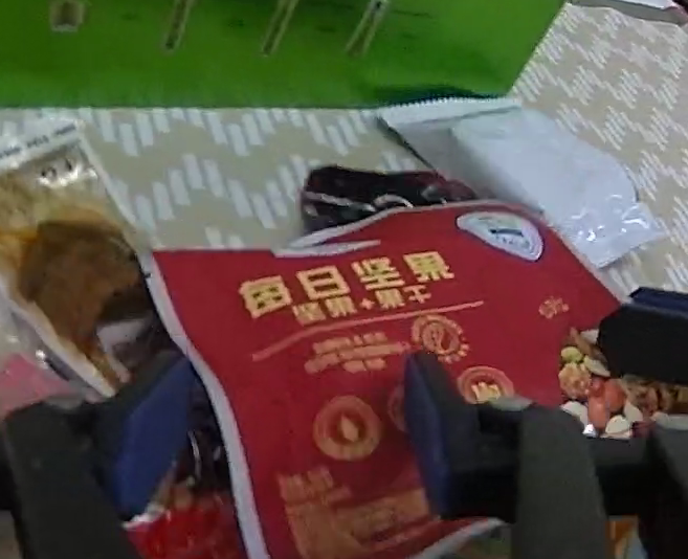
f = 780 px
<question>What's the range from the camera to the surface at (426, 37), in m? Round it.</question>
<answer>Looks like 0.30 m.</answer>
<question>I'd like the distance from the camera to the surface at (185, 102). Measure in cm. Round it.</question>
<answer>28 cm or so.</answer>
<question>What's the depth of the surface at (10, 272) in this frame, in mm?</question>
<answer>Estimated at 207 mm.</answer>
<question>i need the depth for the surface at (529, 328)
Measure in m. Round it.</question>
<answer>Close to 0.20 m.</answer>
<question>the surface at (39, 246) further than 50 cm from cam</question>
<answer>no</answer>
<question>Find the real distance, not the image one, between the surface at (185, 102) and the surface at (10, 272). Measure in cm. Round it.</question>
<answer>They're about 10 cm apart.</answer>
